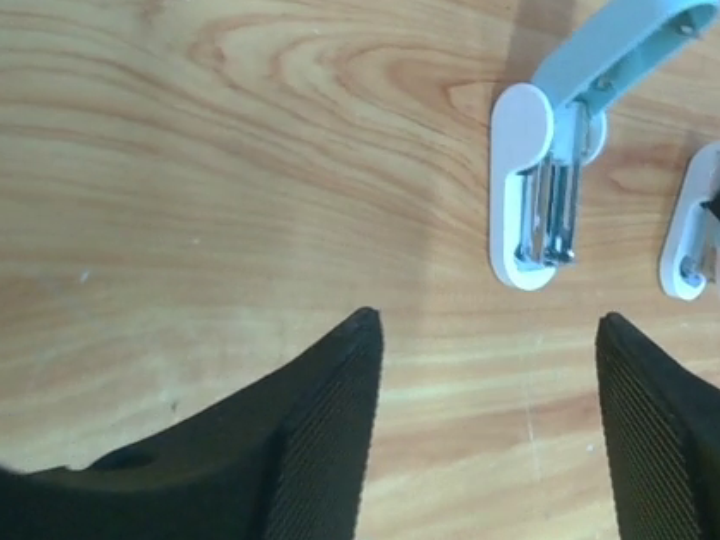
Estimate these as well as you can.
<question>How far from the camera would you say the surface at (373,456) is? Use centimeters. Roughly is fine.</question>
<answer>23 centimeters.</answer>
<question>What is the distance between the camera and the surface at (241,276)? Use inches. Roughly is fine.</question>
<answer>8 inches.</answer>
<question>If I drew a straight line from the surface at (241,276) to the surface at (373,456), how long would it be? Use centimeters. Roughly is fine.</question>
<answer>7 centimeters.</answer>
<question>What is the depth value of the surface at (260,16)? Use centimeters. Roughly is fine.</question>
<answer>19 centimeters.</answer>
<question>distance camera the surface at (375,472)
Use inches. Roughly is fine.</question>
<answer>9 inches.</answer>
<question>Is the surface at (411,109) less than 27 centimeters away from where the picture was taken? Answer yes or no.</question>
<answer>Yes.</answer>
